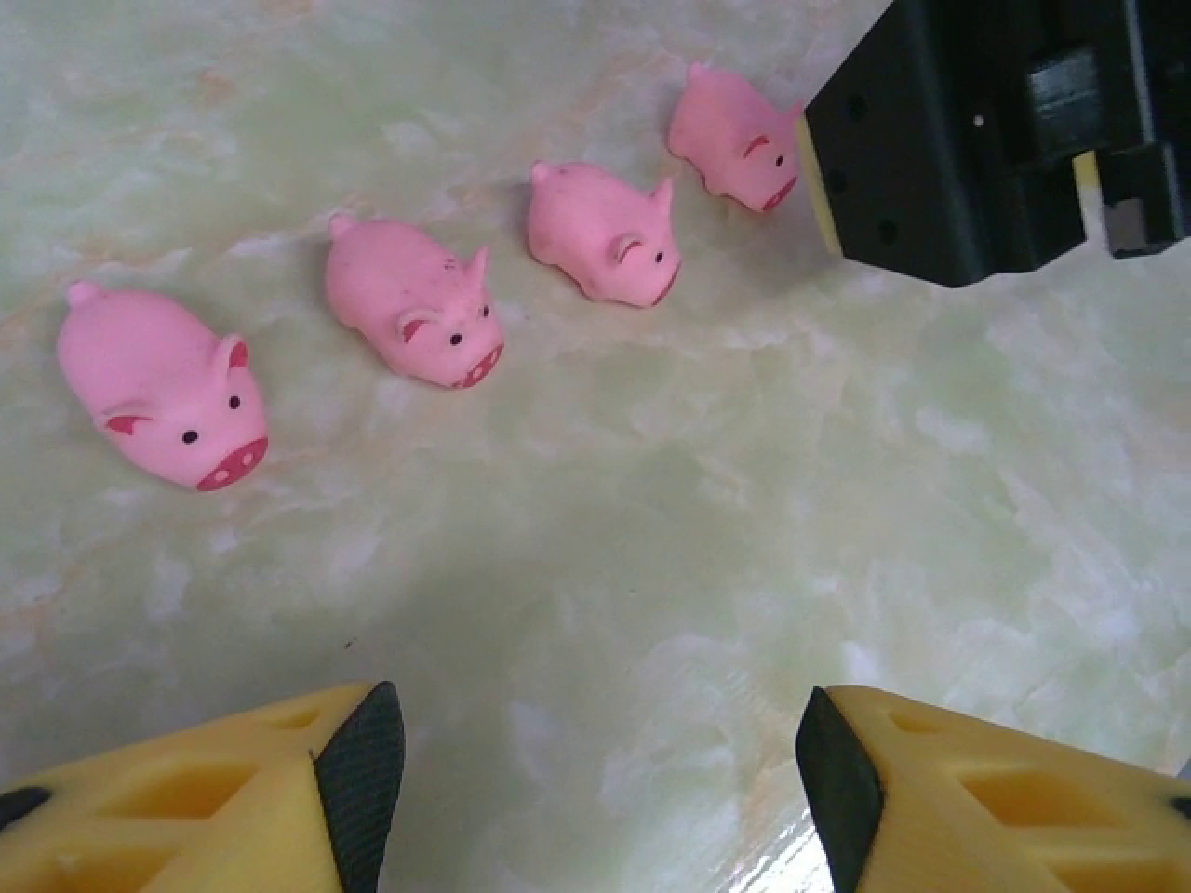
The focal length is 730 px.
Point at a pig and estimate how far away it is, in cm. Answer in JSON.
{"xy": [168, 389], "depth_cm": 14.9}
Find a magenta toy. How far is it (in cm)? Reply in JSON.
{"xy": [399, 289], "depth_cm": 17.2}
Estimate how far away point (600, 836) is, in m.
0.159
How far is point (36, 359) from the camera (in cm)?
16.9
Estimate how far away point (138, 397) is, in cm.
14.7
